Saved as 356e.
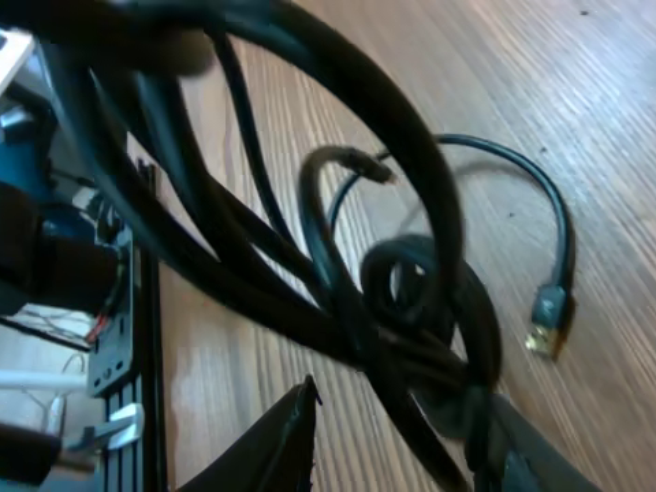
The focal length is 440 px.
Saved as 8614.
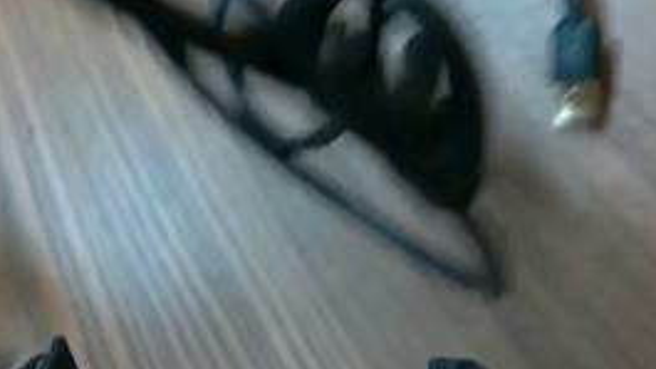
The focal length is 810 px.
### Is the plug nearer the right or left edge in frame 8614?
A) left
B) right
B)

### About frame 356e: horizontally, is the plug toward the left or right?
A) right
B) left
A)

